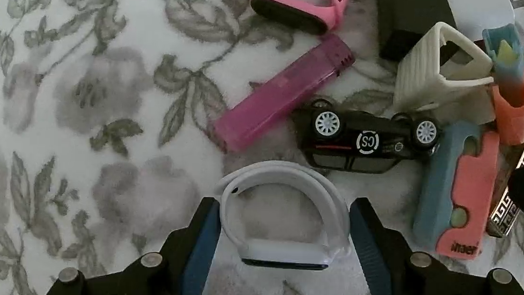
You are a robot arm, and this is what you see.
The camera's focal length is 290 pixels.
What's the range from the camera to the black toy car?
11.7 cm

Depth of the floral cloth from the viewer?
15.7 cm

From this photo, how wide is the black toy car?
2.6 cm

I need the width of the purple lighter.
1.9 cm

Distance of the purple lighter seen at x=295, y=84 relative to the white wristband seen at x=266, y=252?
8.0 cm

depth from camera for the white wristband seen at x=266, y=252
11.7 cm

